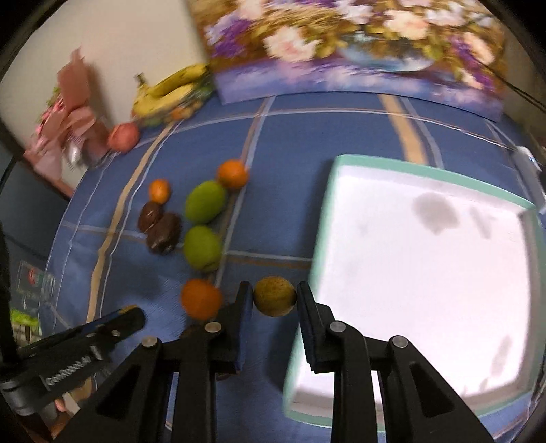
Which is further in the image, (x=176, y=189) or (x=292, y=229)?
(x=176, y=189)

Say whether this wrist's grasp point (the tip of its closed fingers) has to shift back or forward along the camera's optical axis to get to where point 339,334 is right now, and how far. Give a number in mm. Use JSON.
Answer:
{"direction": "back", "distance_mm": 60}

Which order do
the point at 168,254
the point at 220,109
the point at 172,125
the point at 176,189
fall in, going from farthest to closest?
the point at 172,125
the point at 220,109
the point at 176,189
the point at 168,254

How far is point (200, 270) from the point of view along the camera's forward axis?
0.668 ft

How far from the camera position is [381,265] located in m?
0.160

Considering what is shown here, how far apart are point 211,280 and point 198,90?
1.237 ft

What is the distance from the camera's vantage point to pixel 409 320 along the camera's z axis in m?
0.134

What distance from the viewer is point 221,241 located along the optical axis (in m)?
0.212

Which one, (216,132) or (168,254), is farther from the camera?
(216,132)

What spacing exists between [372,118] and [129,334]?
0.353 meters

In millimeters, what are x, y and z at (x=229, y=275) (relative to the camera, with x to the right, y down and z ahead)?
(-41, 39, 194)

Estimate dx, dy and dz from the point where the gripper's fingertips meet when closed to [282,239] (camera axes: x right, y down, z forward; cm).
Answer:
(0.9, -3.2, 6.7)

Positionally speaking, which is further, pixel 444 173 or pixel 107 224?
pixel 107 224

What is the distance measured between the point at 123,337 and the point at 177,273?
0.110 metres

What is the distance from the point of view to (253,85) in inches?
12.01

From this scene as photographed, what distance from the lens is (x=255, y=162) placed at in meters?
0.246

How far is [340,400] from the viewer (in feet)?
0.137

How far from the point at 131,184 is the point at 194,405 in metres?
0.380

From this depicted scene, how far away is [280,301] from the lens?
0.111 metres

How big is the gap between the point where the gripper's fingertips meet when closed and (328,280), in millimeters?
60

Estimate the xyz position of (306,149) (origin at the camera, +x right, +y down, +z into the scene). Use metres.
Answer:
(0.041, -0.101, 0.234)

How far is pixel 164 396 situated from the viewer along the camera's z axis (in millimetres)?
49

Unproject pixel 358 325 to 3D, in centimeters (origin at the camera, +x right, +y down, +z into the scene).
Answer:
(6.9, 7.3, 14.6)

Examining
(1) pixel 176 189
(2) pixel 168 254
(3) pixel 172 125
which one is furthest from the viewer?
(3) pixel 172 125

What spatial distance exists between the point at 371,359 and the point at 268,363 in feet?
0.382

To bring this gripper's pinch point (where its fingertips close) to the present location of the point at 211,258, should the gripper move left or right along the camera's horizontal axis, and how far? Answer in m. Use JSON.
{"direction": "left", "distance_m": 0.055}

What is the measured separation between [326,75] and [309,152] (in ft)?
0.578
